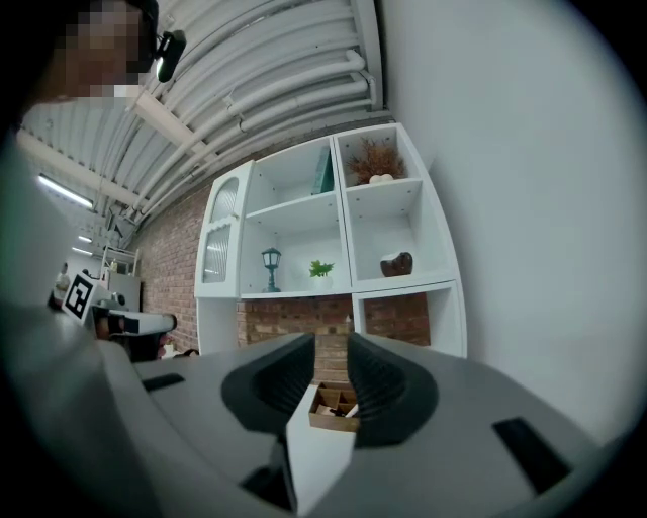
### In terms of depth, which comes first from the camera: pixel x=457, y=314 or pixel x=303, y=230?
Between pixel x=457, y=314 and pixel x=303, y=230, the one that comes first in depth is pixel x=457, y=314.

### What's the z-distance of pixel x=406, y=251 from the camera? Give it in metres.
Pixel x=406, y=251 sits 0.612m from the camera.

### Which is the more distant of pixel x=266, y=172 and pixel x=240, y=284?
In this photo, of pixel x=266, y=172 and pixel x=240, y=284, the more distant one is pixel x=266, y=172.

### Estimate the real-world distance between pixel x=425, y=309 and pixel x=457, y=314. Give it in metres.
Pixel x=425, y=309 and pixel x=457, y=314 sit about 0.325m from each other.

